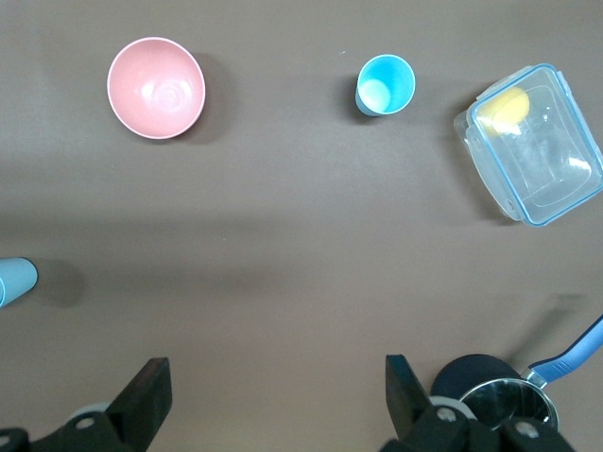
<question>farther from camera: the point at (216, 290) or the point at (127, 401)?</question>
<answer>The point at (216, 290)</answer>
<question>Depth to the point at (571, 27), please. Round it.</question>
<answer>54 cm</answer>
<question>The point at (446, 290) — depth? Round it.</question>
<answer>60 cm</answer>
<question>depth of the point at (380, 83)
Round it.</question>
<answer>55 cm</answer>
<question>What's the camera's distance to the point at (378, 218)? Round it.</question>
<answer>58 cm</answer>
